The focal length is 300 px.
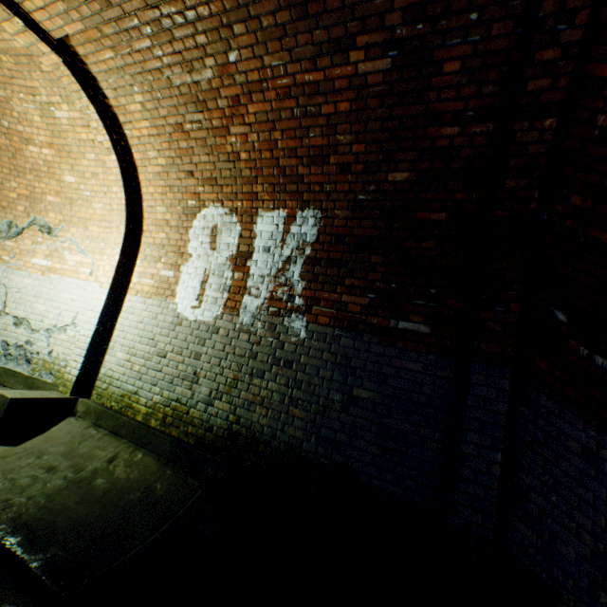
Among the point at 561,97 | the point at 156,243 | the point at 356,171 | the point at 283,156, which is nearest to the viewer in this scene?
the point at 561,97

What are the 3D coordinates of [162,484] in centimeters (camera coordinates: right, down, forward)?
(-145, 186, 312)

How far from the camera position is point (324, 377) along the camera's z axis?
10.5 feet

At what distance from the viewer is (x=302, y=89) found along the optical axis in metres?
3.04

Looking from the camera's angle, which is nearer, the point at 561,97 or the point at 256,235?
the point at 561,97

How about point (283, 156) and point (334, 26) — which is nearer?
point (334, 26)

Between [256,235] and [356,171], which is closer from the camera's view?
[356,171]

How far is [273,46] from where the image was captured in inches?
113

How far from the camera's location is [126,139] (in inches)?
170

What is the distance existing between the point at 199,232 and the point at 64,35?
2.48m

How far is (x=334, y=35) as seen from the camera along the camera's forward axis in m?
2.64

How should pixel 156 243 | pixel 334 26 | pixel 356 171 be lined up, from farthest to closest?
pixel 156 243 → pixel 356 171 → pixel 334 26

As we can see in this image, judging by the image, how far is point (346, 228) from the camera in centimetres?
337

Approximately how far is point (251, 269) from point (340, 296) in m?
1.23

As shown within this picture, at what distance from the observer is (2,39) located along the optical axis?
3633 mm

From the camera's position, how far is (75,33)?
344 centimetres

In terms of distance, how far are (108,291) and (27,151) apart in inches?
115

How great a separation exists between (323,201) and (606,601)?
3930 millimetres

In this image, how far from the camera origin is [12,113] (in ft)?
15.3

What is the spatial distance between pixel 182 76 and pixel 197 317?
2800 mm

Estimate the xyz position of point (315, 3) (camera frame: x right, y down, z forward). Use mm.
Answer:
(98, -2492, 2520)

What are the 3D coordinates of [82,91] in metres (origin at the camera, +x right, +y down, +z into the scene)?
(-2.78, -2.67, 3.82)

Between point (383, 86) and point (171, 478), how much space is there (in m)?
4.38
